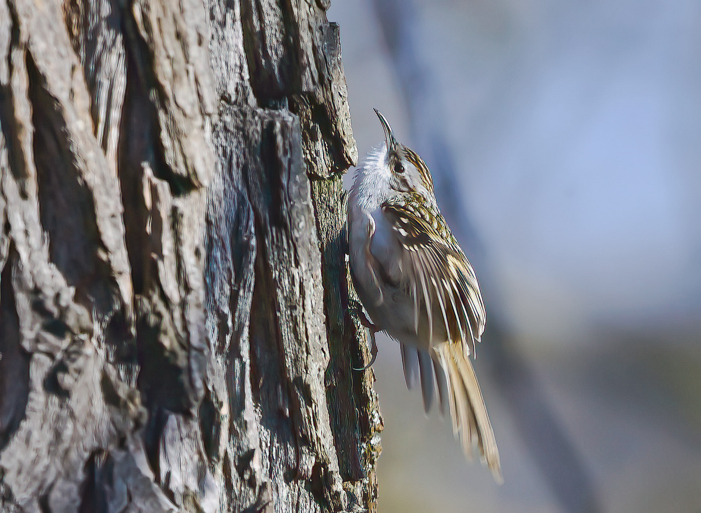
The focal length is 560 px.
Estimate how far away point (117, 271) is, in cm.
11.4
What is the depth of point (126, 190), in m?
0.118
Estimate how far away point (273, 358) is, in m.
0.136
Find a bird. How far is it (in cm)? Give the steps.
Pixel: (418, 288)
Edge pixels: (376, 108), (499, 481)
Apparent size = √((499 − 376)² + (481 − 108)²) = 393 px
Physical size ≈ 12.5 cm
Depth = focal length × physical size / apparent size = 560 × 12.5 / 393 = 17.8 cm
